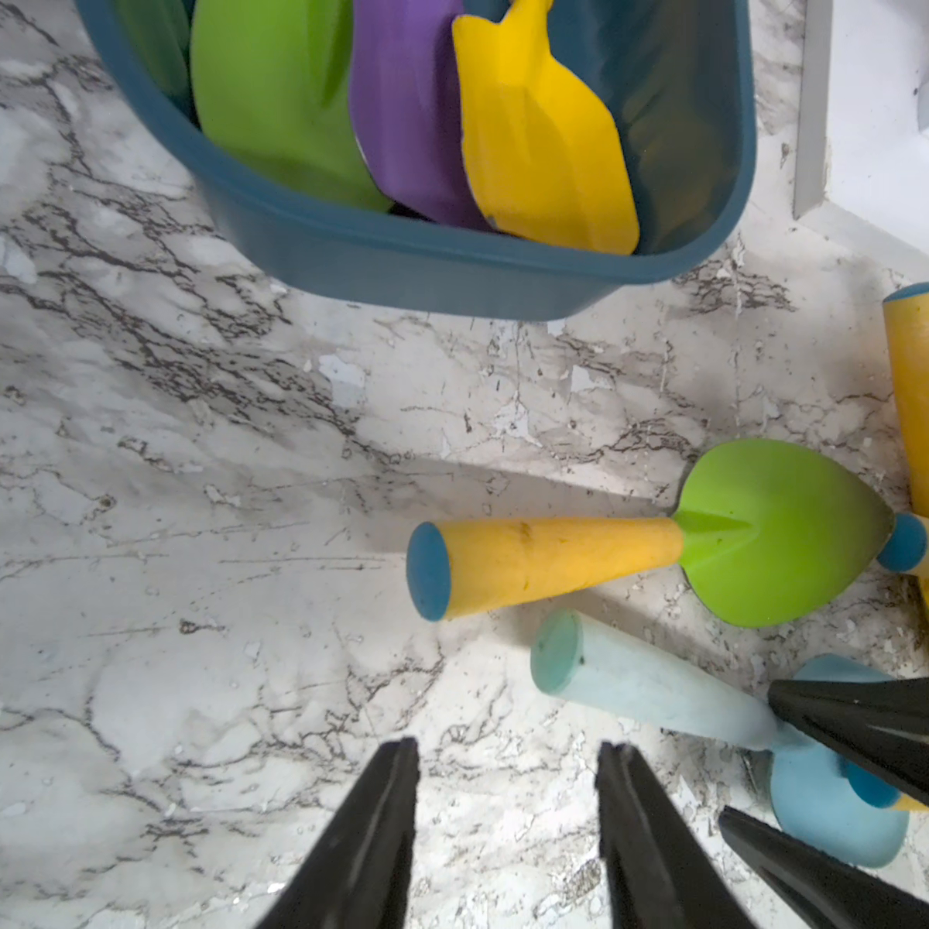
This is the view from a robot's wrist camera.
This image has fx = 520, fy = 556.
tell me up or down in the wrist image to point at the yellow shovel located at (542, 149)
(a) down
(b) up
(b) up
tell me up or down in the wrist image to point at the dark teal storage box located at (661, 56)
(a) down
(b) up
(b) up
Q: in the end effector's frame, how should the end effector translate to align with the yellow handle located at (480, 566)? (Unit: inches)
left: 0.3 inches, then up: 0.1 inches
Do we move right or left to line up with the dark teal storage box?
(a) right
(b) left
(a) right
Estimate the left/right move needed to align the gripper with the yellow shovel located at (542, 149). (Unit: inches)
right: 0.5 inches
